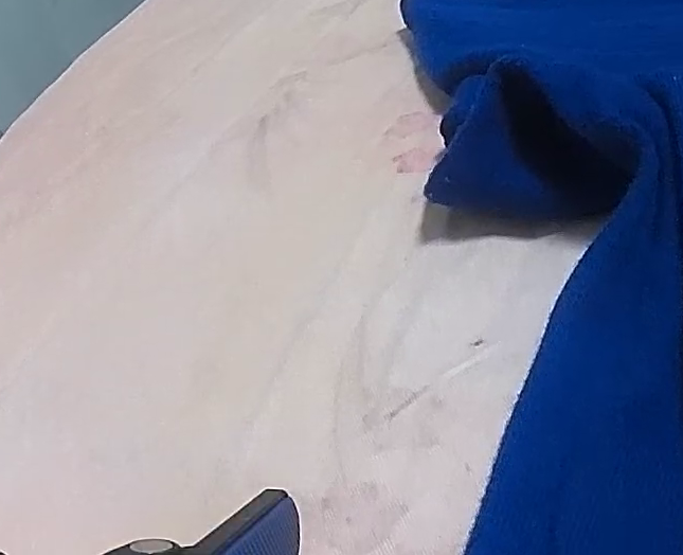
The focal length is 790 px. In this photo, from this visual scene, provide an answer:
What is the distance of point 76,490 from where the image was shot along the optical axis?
22.7 centimetres

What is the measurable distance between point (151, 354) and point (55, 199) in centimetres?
16.5

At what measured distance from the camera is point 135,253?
0.316m

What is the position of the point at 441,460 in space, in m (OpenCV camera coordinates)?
(0.024, 0.045, 0.189)

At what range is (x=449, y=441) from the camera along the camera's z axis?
0.633ft

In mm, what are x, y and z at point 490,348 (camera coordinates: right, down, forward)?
(40, 19, 210)

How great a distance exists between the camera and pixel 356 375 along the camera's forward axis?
222 millimetres

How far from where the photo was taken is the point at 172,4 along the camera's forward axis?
59.0cm

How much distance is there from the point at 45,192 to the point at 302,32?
0.550ft

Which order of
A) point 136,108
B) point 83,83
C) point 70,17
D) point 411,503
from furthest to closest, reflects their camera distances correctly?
1. point 70,17
2. point 83,83
3. point 136,108
4. point 411,503

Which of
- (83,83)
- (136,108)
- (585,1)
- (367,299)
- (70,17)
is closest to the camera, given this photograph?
(367,299)

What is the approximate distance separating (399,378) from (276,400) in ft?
0.121

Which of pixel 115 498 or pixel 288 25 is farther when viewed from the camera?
pixel 288 25

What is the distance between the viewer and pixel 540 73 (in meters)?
0.213

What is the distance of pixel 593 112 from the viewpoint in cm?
20.5

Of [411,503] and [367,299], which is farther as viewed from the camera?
[367,299]

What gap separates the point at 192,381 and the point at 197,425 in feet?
0.064

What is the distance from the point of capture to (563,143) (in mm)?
222

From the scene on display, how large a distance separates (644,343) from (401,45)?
245 mm

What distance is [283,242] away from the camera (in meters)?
0.285

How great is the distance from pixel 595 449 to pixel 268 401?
9.8cm

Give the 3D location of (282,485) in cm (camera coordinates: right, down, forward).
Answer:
(-1.7, 5.4, 20.2)

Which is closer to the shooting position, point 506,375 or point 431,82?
point 506,375
